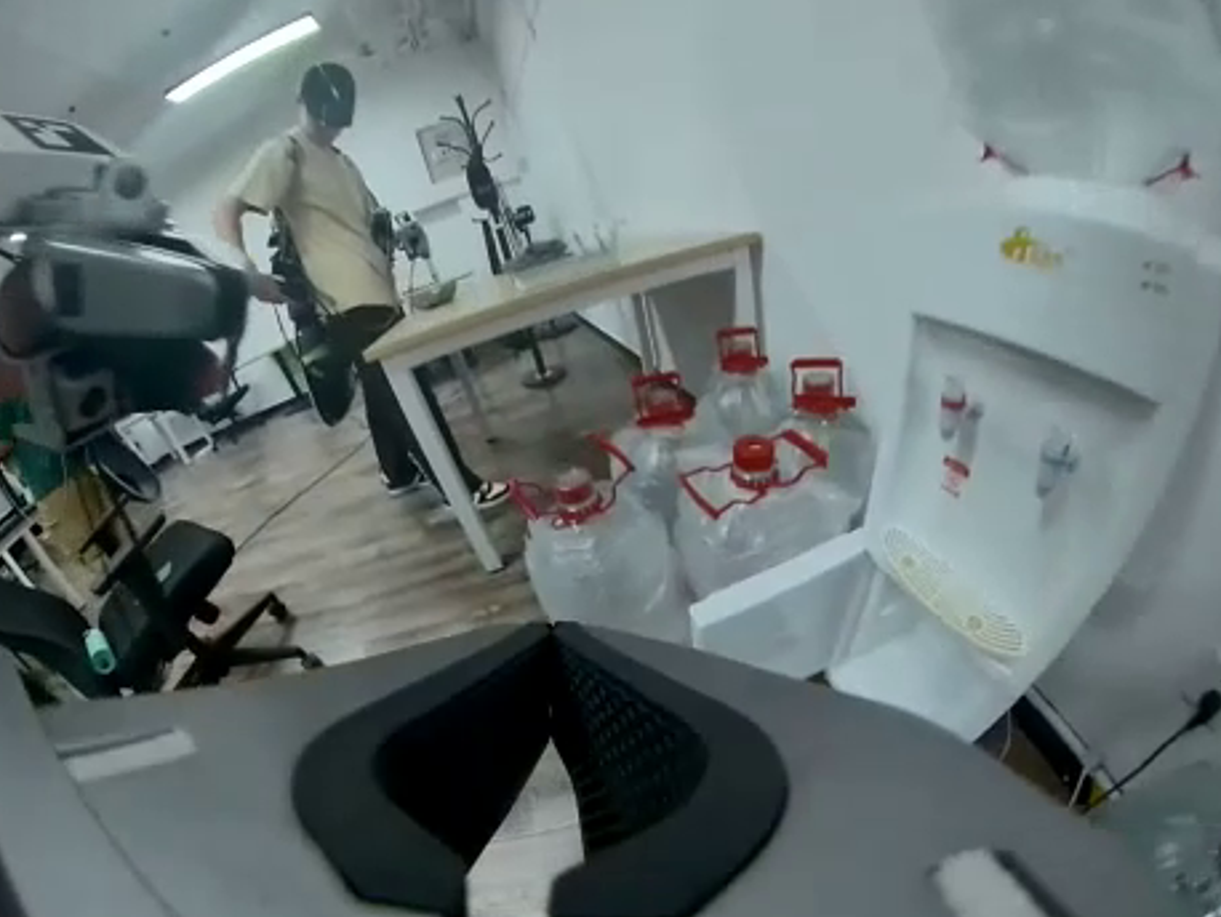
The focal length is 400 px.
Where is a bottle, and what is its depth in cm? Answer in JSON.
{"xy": [601, 561], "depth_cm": 63.1}
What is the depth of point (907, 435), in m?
0.38
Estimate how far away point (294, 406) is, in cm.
418.6
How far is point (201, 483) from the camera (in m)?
3.14
